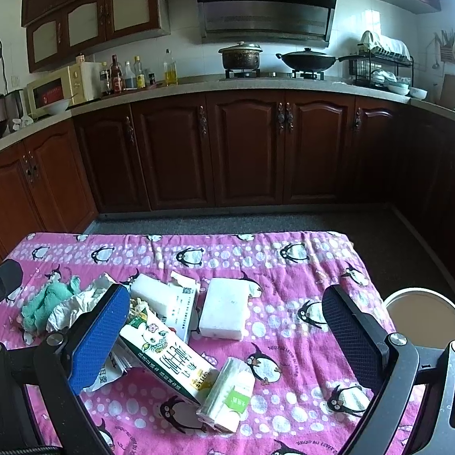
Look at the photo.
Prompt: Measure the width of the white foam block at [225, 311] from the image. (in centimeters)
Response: About 5.9 centimeters across.

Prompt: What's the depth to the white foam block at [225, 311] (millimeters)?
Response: About 308 millimeters.

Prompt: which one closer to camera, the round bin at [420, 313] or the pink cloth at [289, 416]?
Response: The closer one is the pink cloth.

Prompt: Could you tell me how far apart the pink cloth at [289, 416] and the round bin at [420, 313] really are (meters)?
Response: That's roughly 0.443 meters.

